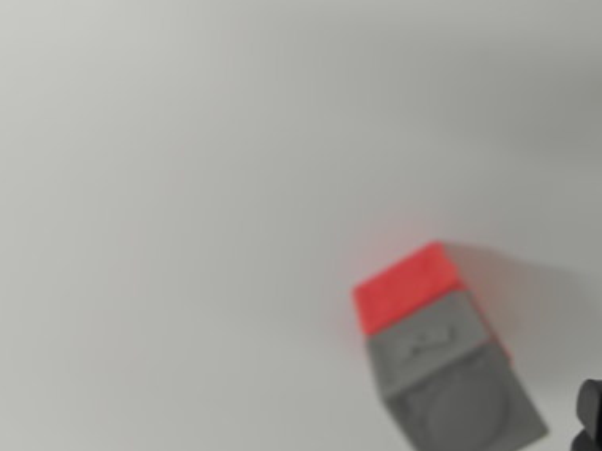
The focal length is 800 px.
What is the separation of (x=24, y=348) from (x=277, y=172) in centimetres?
16.9

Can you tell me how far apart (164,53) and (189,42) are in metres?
0.014

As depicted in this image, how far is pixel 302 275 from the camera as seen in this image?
434mm

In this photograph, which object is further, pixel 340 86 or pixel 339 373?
pixel 339 373

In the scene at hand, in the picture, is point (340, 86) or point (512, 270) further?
point (512, 270)

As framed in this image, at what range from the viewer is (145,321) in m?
0.438

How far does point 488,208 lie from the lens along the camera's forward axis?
42.7 cm

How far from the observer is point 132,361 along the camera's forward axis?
445mm

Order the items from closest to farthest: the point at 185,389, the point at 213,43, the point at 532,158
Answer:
the point at 213,43 < the point at 532,158 < the point at 185,389

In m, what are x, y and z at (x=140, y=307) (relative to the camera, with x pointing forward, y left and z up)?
(0.435, 0.087, -0.044)

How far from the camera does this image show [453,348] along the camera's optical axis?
0.340m

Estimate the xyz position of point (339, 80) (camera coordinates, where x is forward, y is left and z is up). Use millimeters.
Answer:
(402, -19, 73)

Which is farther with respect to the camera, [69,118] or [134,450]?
[134,450]

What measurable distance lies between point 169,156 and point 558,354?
0.239 m

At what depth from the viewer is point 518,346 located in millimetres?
452

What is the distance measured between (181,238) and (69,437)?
5.31 inches

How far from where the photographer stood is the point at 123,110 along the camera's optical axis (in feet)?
1.318

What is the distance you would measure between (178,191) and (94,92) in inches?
2.58

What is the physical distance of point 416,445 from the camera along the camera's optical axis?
1.132ft

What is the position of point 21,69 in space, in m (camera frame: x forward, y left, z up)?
(0.393, 0.139, 0.078)

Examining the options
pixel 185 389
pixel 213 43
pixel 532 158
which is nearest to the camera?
pixel 213 43

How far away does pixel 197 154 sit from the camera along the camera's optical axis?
16.17 inches
